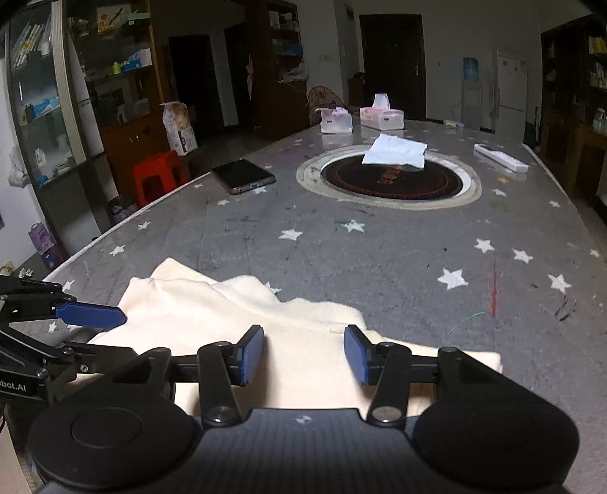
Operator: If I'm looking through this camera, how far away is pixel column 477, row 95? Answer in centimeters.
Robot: about 320.7cm
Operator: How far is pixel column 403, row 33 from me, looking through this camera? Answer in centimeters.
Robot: about 322.1cm
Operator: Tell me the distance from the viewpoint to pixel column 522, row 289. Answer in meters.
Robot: about 0.192m
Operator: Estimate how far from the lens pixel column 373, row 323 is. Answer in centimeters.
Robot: about 19.0cm
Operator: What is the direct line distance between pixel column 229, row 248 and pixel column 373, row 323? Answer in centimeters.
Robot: about 16.9cm
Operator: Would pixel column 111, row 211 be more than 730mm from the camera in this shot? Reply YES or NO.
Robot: YES
